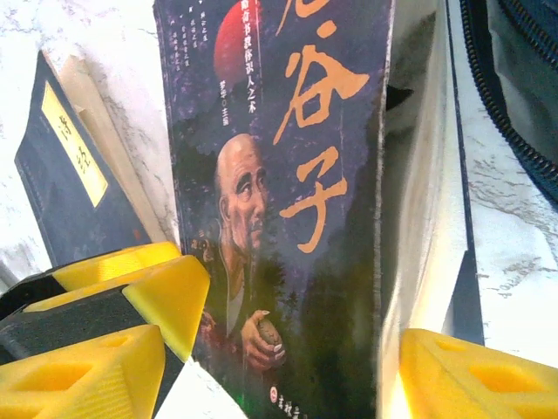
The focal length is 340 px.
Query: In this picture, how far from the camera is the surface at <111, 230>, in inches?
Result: About 8.8 inches.
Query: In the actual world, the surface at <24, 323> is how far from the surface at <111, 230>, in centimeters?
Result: About 12.8 centimeters.
